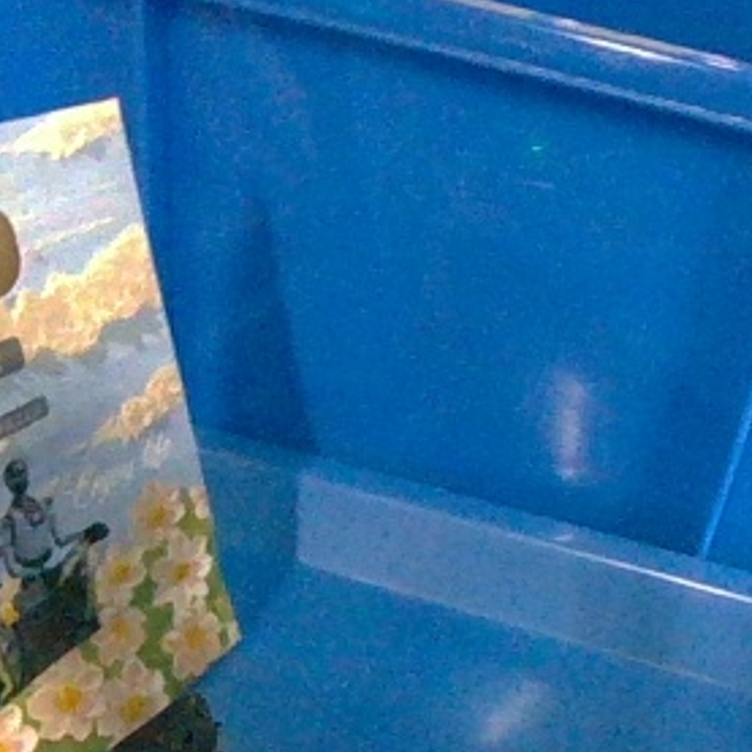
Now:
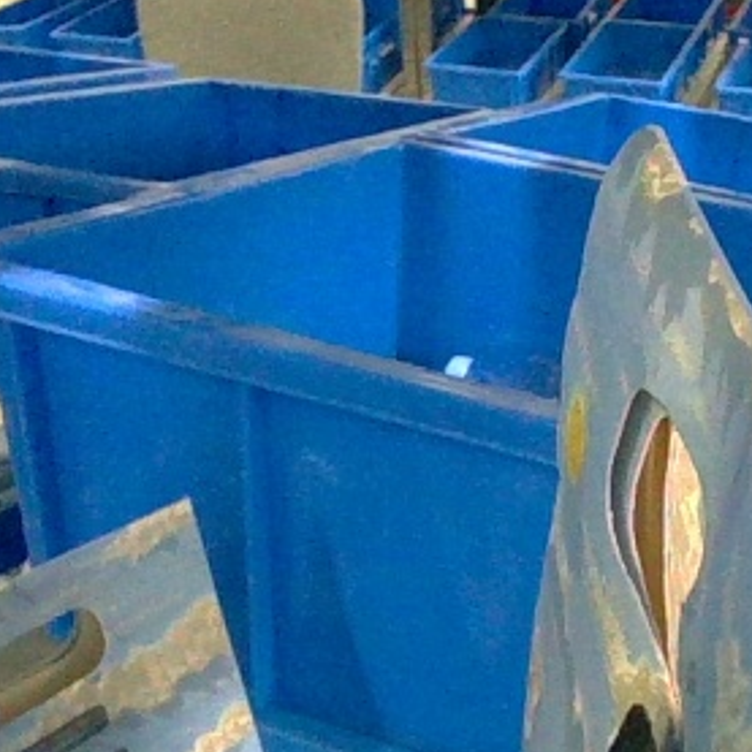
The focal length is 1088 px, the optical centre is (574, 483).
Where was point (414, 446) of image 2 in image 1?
[358, 65]
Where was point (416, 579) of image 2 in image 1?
[357, 237]
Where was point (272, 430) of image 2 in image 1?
[181, 52]
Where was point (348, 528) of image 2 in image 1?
[276, 175]
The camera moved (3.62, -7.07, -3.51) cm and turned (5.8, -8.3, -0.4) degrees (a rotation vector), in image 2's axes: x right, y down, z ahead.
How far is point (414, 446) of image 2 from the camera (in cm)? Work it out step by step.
Same point in image 1: (358, 65)
Lens distortion: small
With the camera's turn undone = (358, 65) rotated by (-5.8, 8.3, 0.4) degrees = (525, 192)
Parallax in y = 192 − 446 = -254 px
Pixels from centre = 192 − 483 = -291 px
Depth = (focal length × move down − pixels from centre × move ahead) ÷ parallax = (1088 × (-7.07) − (-291) × (-3.51)) ÷ (-254) = (-7692.16 − 1021.41) ÷ (-254) = -8713.57 ÷ (-254) = 34.3 cm
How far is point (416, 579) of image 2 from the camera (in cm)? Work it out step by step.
Same point in image 1: (357, 237)
Lens distortion: small
With the camera's turn undone = (357, 237) rotated by (-5.8, 8.3, 0.4) degrees = (521, 353)
Parallax in y = 353 − 579 = -226 px
Pixels from centre = 353 − 483 = -130 px
Depth = (focal length × move down − pixels from centre × move ahead) ÷ parallax = (1088 × (-7.07) − (-130) × (-3.51)) ÷ (-226) = (-7692.16 − 456.3) ÷ (-226) = -8148.46 ÷ (-226) = 36.1 cm
